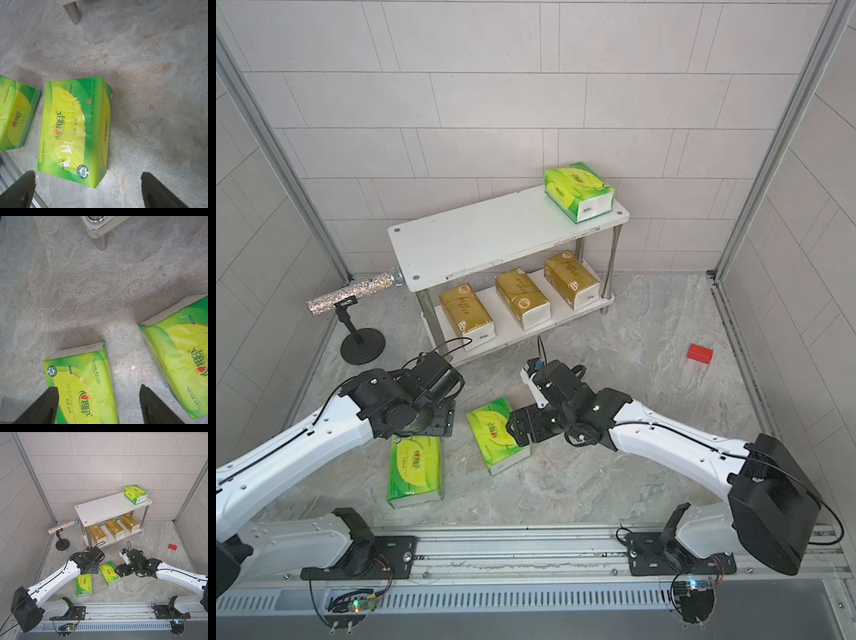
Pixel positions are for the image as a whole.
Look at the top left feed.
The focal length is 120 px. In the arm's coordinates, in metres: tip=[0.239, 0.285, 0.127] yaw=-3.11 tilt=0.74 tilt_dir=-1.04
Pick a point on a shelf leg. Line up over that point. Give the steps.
Shelf leg: at (73, 10)
Where the gripper would land: (114, 152)
Gap right in the image ~ -0.071 m
Gap up in the image ~ 0.261 m
Image right, in the arm's axes = (cos(yaw), sin(yaw)) = (cos(-3.11), sin(-3.11)) = (-1.000, -0.032)
Image up, in the arm's axes = (-sin(yaw), cos(yaw)) = (0.032, -1.000)
Move = gap right * image right + gap up * image up = -0.071 * (-1.000, -0.032) + 0.261 * (0.032, -1.000) = (0.079, -0.259) m
New position = tip + move = (0.239, 0.285) + (0.079, -0.259) = (0.318, 0.026) m
Distance to move = sqrt(0.079**2 + (-0.259)**2) = 0.271 m
Lined up before the move (within 0.02 m)? 0.271 >= 0.02, so no
